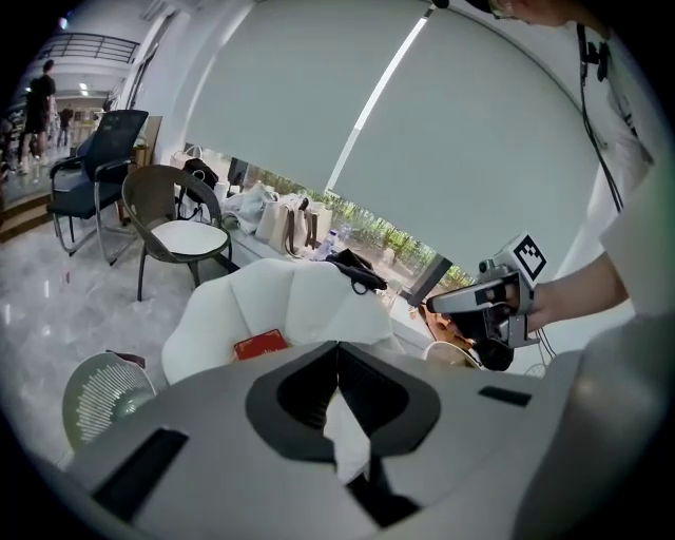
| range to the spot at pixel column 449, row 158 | 0.632 meters |
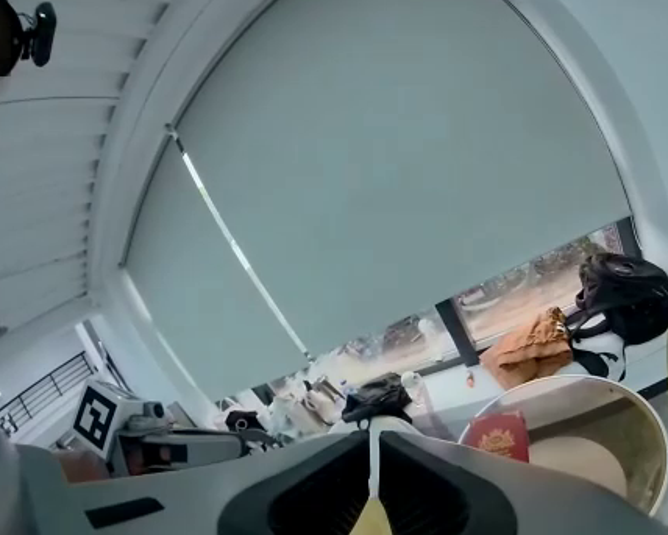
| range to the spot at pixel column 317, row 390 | 1.295 meters |
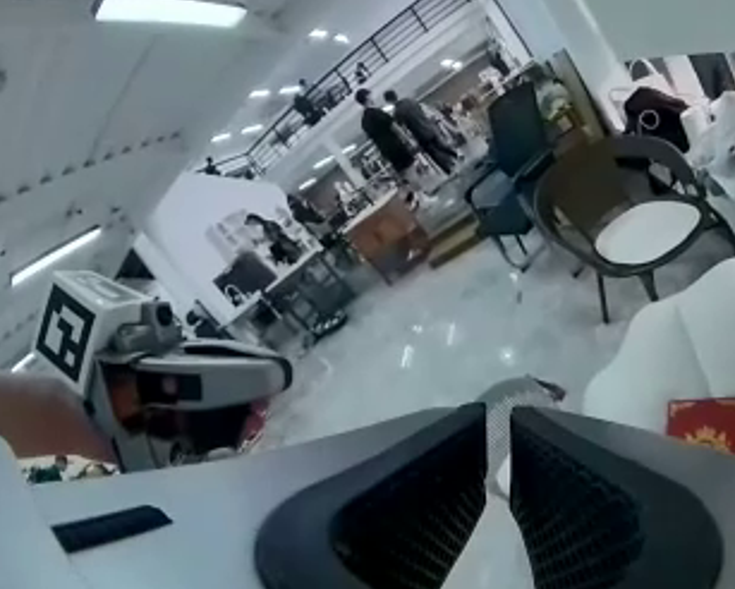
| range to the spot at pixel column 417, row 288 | 3.160 meters |
